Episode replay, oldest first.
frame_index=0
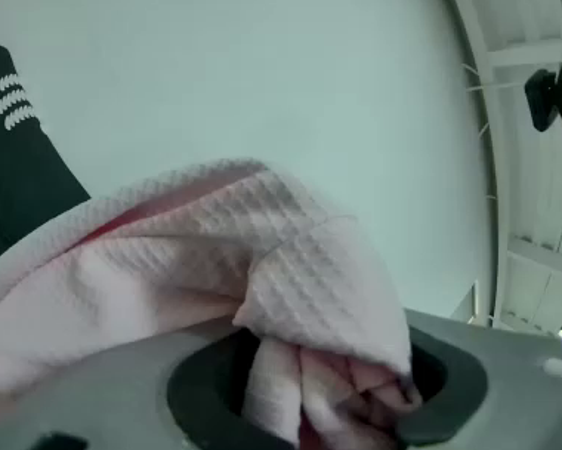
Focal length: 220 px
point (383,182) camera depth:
1.022m
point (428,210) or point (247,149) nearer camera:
Point (247,149)
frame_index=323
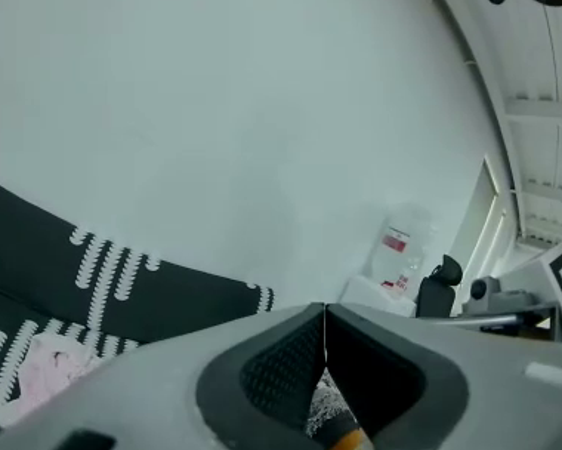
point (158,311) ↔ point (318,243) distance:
0.715m
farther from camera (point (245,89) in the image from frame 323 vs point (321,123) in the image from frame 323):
Point (321,123) in the image from frame 323
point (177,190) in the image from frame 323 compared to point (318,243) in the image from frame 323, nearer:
Point (177,190) in the image from frame 323
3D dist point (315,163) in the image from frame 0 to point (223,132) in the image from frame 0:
0.375m
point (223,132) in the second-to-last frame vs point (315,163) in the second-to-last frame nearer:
Point (223,132) in the second-to-last frame
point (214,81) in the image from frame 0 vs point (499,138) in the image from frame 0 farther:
Point (499,138) in the image from frame 0
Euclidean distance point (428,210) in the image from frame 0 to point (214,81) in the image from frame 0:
1.335m
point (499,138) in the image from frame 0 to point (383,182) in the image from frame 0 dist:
1.108m
